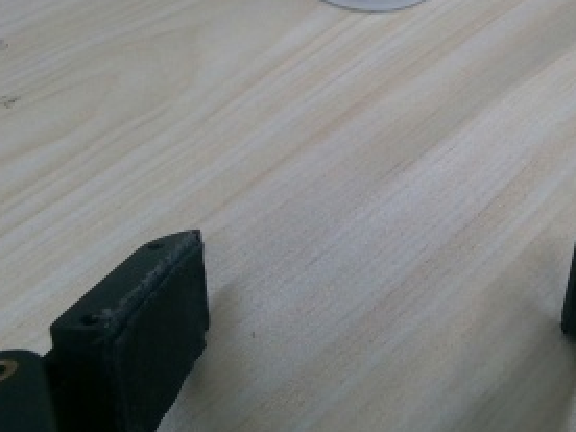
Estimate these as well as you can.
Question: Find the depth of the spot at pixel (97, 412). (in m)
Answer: approx. 0.071 m

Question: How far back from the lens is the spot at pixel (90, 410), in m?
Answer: approx. 0.072 m

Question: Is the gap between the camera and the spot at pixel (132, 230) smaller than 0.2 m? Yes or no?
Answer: yes

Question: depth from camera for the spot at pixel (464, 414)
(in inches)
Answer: approx. 4.8 in

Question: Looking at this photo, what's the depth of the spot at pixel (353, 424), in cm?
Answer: approx. 12.4 cm

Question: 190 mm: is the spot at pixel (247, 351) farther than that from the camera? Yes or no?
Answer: no

